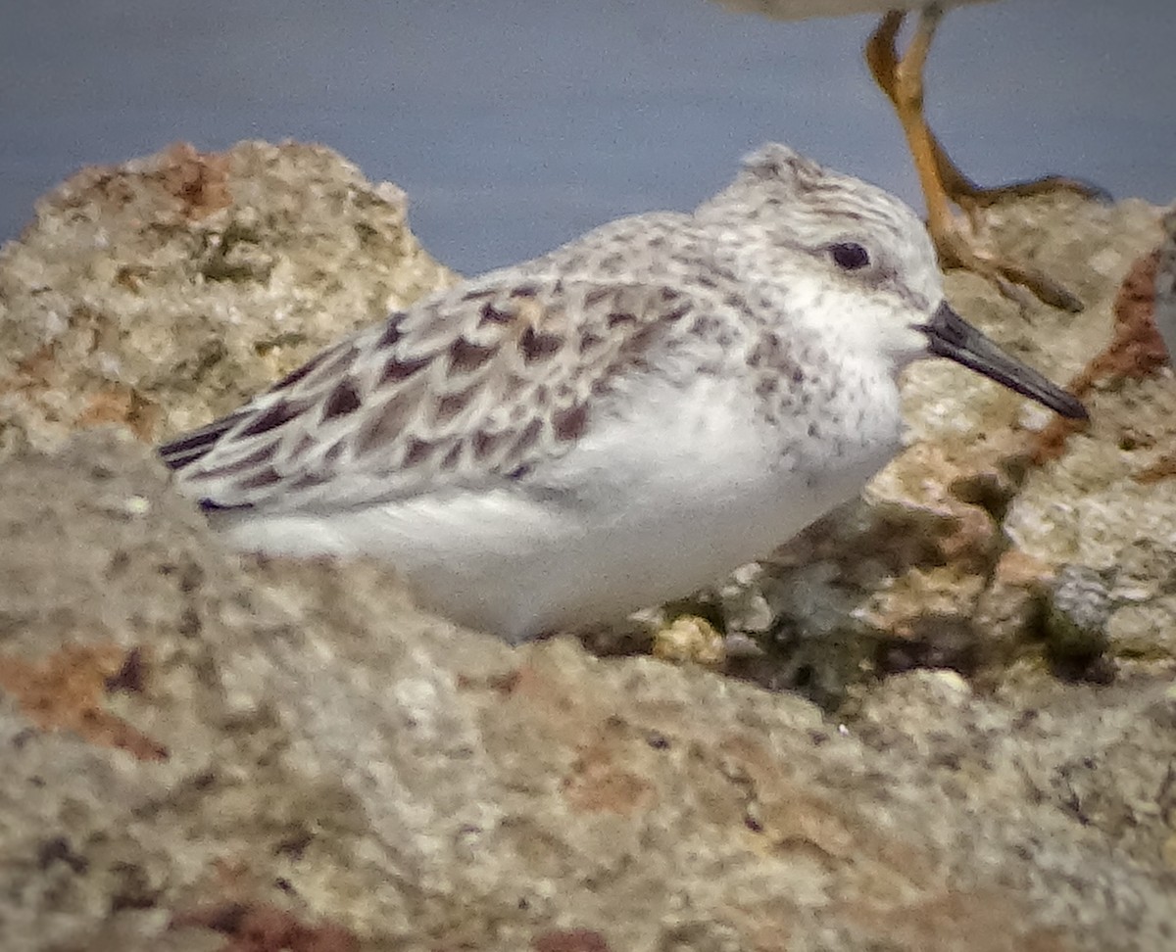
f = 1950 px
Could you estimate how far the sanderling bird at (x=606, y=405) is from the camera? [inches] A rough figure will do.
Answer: 10 inches
